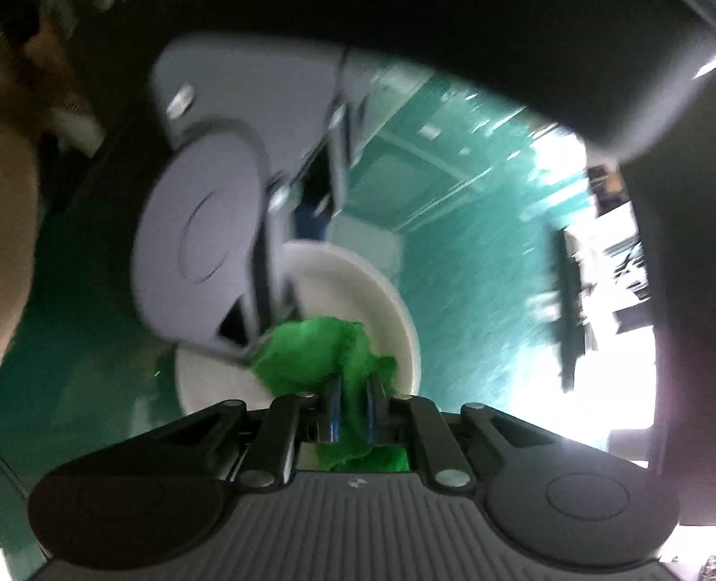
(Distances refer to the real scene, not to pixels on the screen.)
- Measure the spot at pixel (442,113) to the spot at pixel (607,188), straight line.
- 1.814 meters
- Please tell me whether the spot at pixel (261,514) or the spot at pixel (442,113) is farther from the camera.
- the spot at pixel (442,113)
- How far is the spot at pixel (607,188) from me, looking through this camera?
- 1.428 meters
